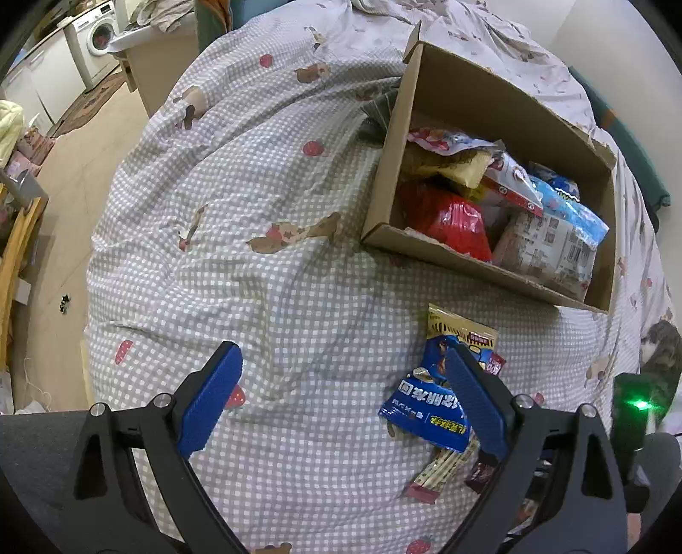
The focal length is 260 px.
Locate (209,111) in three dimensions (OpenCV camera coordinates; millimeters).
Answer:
(-161, -195, 243)

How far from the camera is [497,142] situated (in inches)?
9.77

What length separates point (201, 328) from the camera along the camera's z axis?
0.584ft

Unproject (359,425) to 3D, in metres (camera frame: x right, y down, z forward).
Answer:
(0.013, 0.118, 0.178)

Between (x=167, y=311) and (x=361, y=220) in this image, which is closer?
(x=167, y=311)

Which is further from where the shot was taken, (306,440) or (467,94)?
(467,94)

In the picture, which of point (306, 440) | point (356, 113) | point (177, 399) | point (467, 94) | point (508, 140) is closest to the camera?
point (177, 399)

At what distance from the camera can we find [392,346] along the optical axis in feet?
0.67

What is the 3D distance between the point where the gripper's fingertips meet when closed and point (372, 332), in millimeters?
78

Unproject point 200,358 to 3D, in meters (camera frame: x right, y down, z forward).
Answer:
(-0.109, 0.065, 0.172)

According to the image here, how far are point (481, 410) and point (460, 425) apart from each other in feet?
0.37

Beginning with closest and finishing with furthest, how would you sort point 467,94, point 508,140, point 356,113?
point 467,94 → point 508,140 → point 356,113

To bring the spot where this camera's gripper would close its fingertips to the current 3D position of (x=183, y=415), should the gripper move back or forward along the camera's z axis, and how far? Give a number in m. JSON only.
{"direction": "back", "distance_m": 0.072}

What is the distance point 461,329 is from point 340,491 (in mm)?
164

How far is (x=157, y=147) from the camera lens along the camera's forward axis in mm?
207

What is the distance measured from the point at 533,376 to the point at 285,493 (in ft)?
0.88

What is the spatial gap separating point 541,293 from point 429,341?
0.11 metres

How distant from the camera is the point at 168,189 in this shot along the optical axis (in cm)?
21.8

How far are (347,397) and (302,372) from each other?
40mm

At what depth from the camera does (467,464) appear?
16.2 centimetres

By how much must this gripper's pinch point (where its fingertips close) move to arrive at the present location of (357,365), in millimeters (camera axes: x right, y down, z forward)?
(12, 36, 62)

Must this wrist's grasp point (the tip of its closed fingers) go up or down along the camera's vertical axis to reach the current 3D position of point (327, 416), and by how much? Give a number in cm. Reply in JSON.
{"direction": "down", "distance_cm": 7.4}

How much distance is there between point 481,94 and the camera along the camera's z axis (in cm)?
19.1

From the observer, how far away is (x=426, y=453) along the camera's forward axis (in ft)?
0.58

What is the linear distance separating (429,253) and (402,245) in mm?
21

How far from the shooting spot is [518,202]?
0.625 ft

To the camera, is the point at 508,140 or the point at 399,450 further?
the point at 508,140
